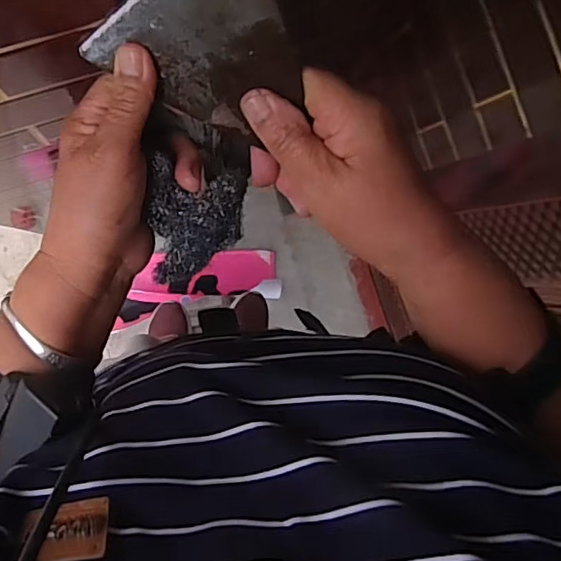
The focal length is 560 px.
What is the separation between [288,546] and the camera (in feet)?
0.679

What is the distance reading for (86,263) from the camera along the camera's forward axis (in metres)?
0.275

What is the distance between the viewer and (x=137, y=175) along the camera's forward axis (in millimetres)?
276

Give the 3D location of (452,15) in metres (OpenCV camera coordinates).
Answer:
(0.189, -0.299, 0.649)

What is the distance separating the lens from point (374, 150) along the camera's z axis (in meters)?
0.265

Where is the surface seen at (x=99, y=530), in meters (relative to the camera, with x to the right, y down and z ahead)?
(-0.067, 0.090, 0.206)

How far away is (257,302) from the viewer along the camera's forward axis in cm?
140.4

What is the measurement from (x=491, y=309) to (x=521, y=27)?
0.372 metres

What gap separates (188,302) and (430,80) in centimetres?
109.2

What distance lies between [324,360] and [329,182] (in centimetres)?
8.2

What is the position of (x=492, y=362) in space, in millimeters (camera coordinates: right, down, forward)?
(100, 38, 302)

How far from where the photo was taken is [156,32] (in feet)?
0.824

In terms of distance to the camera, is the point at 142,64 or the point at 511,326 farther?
the point at 511,326

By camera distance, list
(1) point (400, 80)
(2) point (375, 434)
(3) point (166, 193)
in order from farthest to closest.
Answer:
(1) point (400, 80) > (3) point (166, 193) > (2) point (375, 434)

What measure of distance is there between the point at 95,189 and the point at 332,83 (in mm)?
125

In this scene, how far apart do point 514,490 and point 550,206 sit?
31.16 inches

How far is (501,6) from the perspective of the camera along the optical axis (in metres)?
0.545

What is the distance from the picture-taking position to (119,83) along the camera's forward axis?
267 millimetres

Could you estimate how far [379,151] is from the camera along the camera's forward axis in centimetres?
26.5

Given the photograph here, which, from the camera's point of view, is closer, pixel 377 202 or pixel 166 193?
pixel 377 202

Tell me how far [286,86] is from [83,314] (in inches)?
6.16

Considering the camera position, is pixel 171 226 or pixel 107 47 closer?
pixel 107 47

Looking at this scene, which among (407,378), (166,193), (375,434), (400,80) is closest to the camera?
(375,434)
